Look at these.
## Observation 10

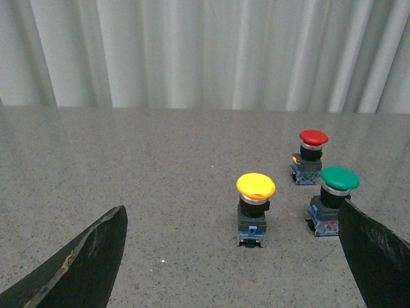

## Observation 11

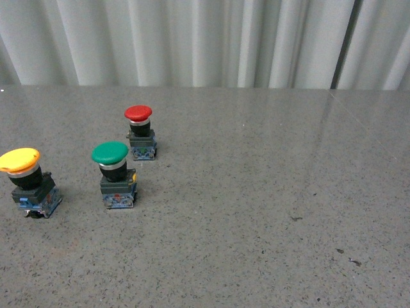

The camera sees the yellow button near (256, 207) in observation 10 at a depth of 9.9 inches.
